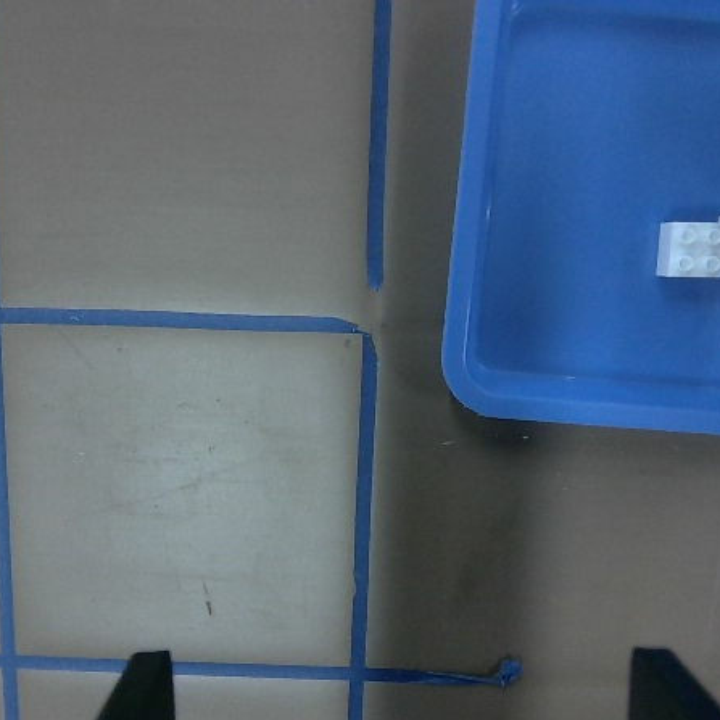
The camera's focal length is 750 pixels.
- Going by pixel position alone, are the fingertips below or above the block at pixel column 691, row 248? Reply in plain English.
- In the 2D image, the fingertips are below the block at pixel column 691, row 248.
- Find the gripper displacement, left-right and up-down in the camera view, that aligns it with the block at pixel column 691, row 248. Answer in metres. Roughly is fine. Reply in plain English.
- 0.19 m to the right and 0.11 m up, then it's aligned.
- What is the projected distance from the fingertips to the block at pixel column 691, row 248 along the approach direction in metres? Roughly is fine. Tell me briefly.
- 0.29 m or so.
